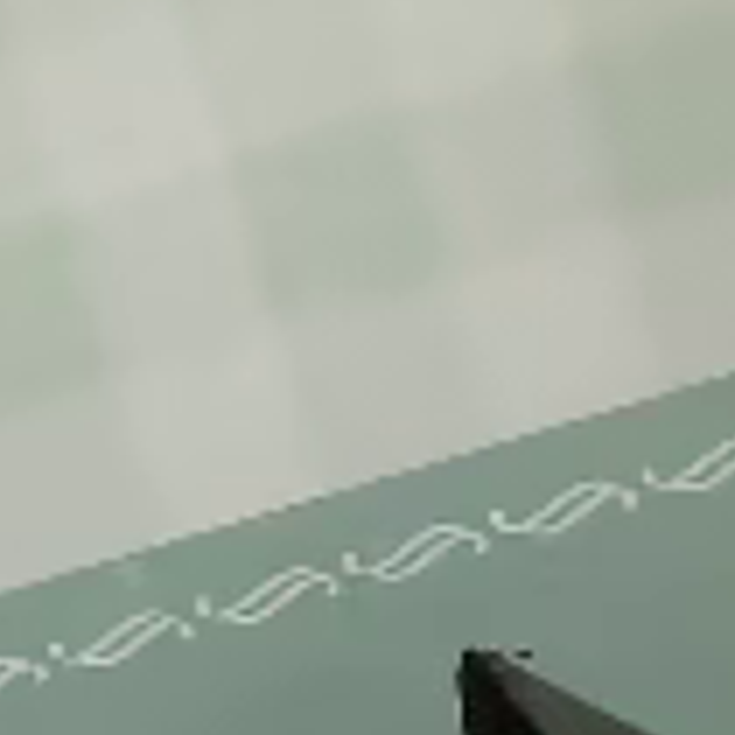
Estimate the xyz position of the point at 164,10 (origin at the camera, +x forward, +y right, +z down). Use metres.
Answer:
(0.355, -0.043, -0.075)

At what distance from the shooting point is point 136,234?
0.359 metres

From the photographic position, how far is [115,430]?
1.189 ft

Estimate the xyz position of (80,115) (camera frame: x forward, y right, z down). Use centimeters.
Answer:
(35.6, -6.1, -5.4)

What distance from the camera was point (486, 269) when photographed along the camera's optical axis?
0.368m

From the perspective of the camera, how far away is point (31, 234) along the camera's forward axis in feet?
1.170

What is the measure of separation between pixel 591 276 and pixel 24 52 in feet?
0.426

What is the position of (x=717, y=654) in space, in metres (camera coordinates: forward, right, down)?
(0.381, 0.077, 0.064)

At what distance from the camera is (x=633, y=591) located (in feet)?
1.240

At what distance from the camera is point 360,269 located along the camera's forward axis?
0.365 metres

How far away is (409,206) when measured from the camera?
365mm

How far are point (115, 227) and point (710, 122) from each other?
0.128 m

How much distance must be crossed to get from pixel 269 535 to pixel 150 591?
0.029m

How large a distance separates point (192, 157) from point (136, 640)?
4.18 inches

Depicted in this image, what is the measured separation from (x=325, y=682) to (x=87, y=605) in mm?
55

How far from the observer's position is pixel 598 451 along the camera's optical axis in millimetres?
375

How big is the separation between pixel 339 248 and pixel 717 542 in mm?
105

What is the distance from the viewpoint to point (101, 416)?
36.2 cm
